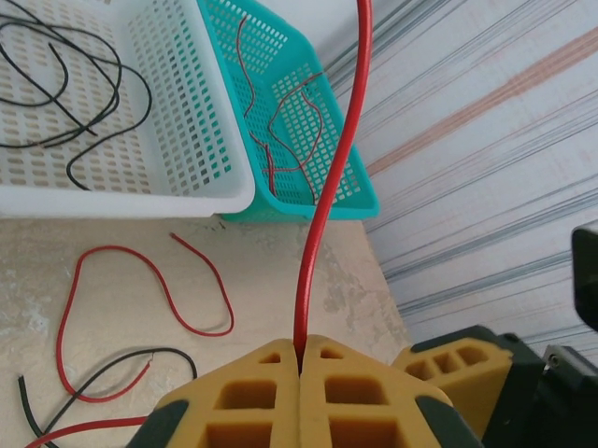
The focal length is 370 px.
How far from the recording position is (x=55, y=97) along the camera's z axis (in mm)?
337

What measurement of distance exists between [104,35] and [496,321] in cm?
75.1

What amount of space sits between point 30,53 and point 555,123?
73.0 cm

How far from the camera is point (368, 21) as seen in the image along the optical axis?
90 mm

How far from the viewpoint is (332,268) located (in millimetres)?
585

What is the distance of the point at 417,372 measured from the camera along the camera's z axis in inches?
5.95

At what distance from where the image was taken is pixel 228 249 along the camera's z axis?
0.44 metres

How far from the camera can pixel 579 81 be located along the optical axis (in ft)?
1.89

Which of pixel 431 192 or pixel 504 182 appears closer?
pixel 504 182

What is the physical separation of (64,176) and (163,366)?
189 millimetres

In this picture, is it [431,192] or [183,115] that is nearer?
[183,115]

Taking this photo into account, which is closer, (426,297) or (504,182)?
(504,182)

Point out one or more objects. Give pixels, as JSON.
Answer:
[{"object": "red cable", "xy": [328, 187]}]

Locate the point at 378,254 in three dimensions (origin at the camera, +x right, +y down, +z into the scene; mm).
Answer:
(181, 71, 788)

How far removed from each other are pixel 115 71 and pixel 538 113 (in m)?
0.65

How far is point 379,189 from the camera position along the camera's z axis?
2.569 ft

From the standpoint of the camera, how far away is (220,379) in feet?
0.23

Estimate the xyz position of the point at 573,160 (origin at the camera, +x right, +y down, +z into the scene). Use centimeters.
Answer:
(45.1, -10.0, 58.5)
